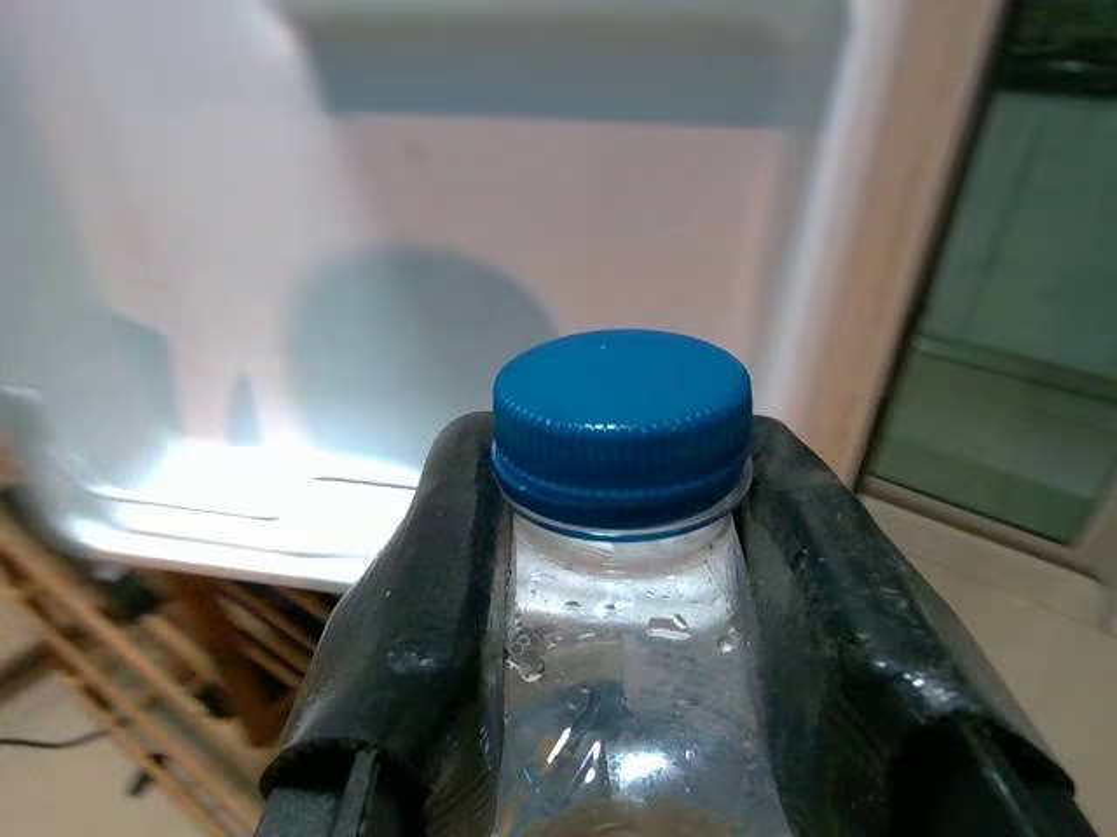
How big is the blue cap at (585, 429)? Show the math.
True span ≈ 2.7 cm
Opposite edges: (494, 429), (749, 429)
Span in pixels = 749 − 494 = 255 px
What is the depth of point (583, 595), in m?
0.077
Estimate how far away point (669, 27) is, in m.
0.201
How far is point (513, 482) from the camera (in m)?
0.075
